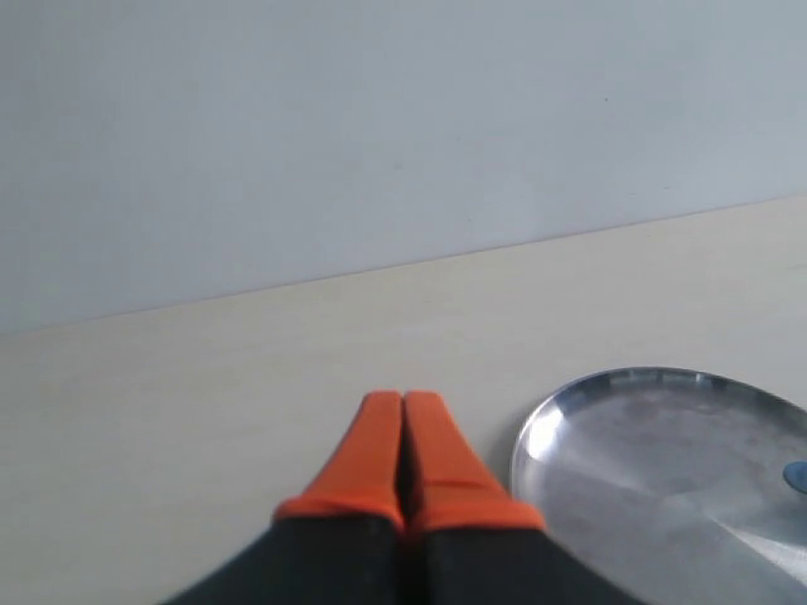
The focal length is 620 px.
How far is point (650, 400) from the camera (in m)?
0.52
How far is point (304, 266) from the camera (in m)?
0.70
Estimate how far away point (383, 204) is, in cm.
68.0
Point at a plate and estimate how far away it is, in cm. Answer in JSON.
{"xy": [651, 466], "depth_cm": 46.3}
